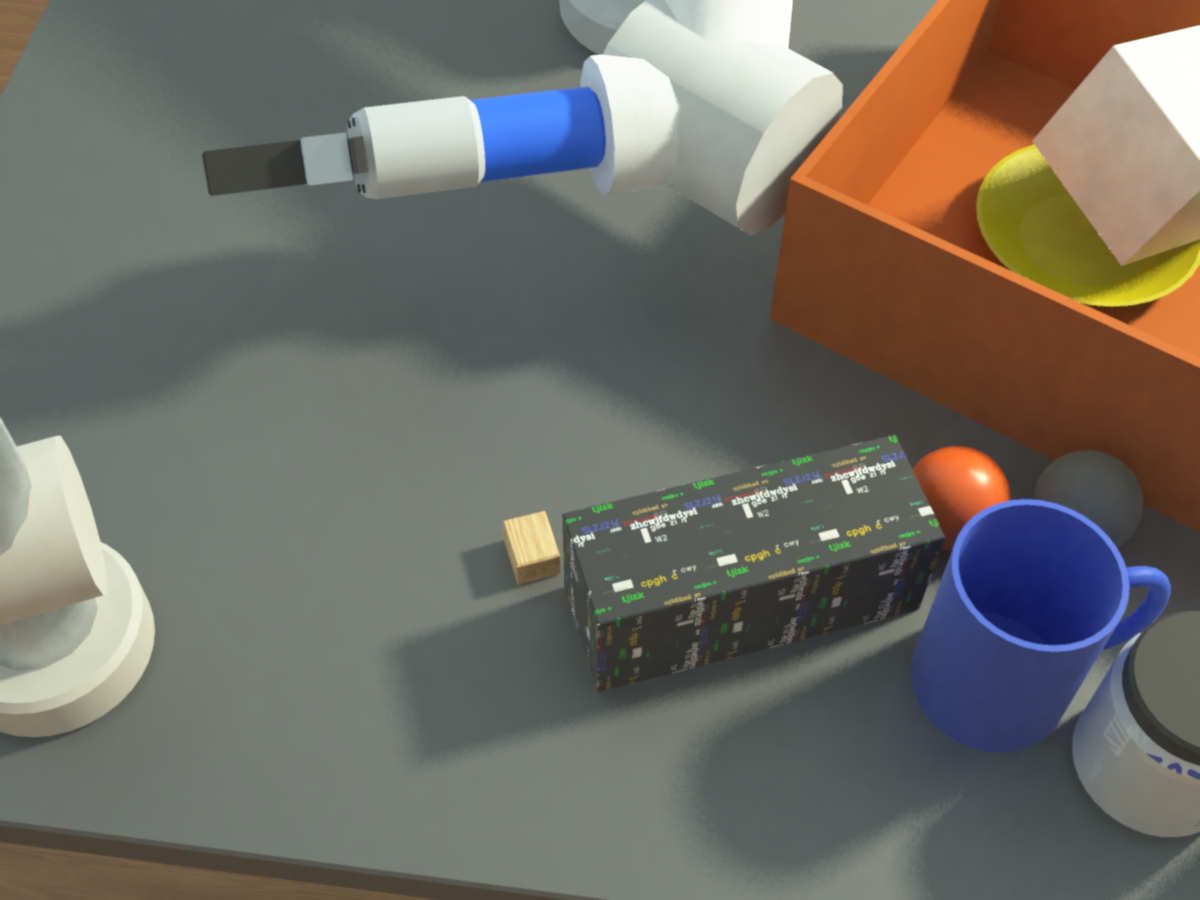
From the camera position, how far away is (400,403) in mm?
897

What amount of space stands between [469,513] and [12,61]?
1944 mm

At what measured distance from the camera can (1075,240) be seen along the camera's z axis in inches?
37.96

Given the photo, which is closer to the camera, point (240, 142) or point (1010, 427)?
point (1010, 427)

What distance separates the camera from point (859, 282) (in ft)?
2.835

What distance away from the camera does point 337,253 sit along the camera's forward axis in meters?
0.964

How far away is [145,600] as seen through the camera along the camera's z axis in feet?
2.612

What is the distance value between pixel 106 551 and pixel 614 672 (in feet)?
0.896

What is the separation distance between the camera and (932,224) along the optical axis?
97.7 cm

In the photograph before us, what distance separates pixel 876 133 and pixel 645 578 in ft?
1.125

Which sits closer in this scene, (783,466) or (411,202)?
(783,466)

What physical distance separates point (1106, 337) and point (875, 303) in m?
0.136

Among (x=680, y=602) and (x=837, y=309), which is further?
(x=837, y=309)

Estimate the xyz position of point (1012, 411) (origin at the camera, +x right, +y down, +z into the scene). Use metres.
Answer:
(0.235, -0.022, 0.867)

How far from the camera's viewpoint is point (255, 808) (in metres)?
0.754

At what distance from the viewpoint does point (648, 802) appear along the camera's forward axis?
75.7cm

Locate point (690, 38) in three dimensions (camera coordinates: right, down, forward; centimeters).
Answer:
(5.0, -22.8, 84.4)
